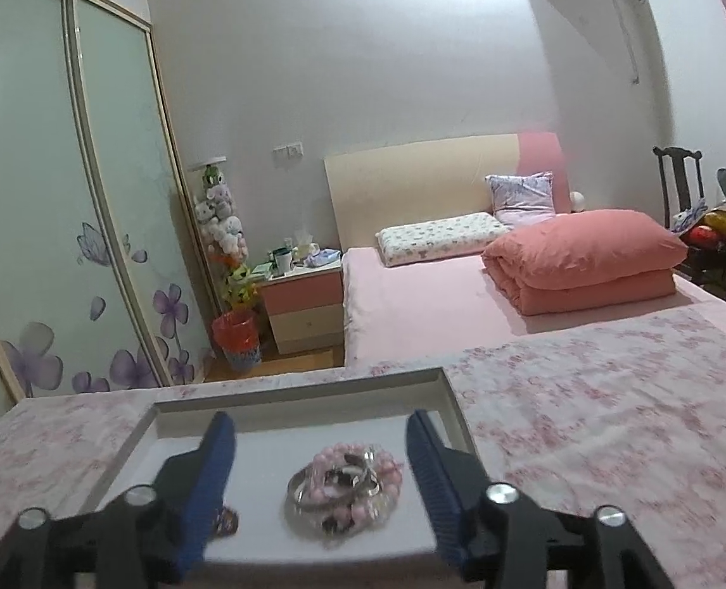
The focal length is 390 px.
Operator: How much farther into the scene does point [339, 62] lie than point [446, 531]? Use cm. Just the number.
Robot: 196
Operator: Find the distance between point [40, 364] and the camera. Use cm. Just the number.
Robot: 92
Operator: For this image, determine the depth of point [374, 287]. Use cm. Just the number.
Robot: 167
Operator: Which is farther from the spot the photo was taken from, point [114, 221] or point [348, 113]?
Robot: point [348, 113]
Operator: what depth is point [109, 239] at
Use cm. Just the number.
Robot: 141
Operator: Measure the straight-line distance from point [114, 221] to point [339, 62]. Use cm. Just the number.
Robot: 154
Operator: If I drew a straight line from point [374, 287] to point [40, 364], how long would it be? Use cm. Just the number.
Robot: 133
